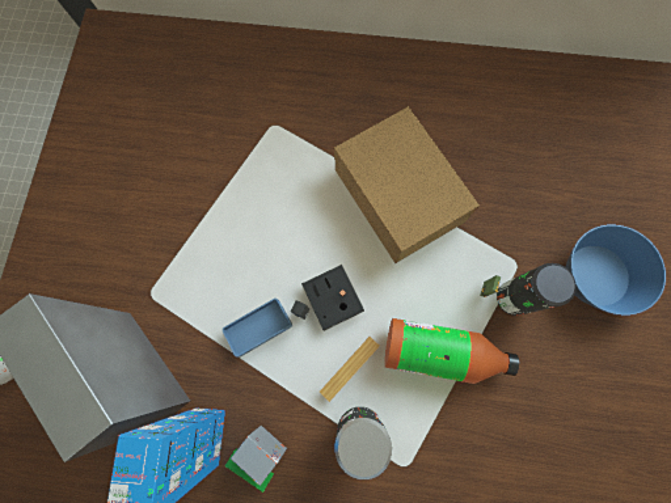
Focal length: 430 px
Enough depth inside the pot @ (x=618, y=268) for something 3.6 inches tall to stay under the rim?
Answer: no
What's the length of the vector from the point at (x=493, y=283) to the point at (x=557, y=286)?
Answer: around 3.7 inches
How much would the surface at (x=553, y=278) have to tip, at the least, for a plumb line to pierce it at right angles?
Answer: around 0 deg
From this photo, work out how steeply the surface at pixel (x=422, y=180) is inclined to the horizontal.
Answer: around 0 deg
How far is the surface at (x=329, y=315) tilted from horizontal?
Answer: around 1 deg
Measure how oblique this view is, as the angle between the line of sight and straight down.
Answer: around 14 deg
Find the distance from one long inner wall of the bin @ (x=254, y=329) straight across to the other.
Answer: around 1.7 inches
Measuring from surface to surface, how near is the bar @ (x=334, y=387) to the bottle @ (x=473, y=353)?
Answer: around 0.4 inches
